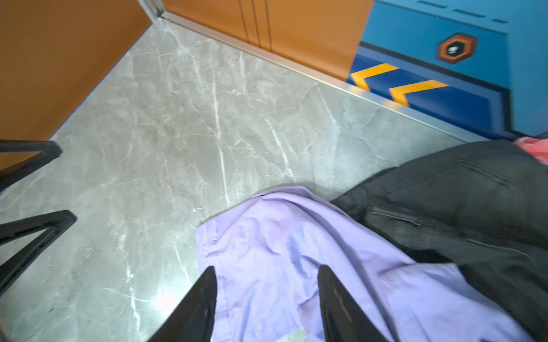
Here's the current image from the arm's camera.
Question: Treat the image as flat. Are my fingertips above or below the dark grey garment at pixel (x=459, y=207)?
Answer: Below.

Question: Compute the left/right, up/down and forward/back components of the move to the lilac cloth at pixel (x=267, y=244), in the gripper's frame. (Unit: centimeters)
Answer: Right: 0.2 cm, down: 15.7 cm, forward: 16.1 cm.

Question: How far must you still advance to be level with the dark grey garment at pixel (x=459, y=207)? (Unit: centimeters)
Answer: About 14.8 cm.

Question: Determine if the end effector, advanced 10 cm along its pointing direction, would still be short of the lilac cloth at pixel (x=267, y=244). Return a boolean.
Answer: True

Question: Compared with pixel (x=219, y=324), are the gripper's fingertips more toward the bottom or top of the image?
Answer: Top.

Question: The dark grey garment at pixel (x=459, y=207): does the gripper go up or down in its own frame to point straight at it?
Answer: Down.

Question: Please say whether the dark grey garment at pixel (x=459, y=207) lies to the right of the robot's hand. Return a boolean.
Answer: True

